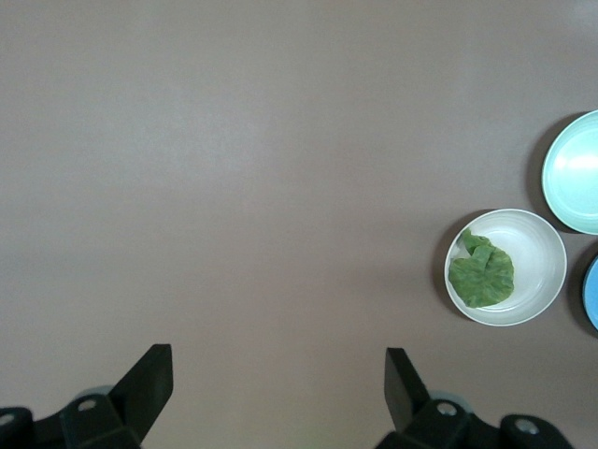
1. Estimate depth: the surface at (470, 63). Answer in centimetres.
57 centimetres
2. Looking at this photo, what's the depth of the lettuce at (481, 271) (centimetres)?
59 centimetres
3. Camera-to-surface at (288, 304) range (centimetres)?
64 centimetres
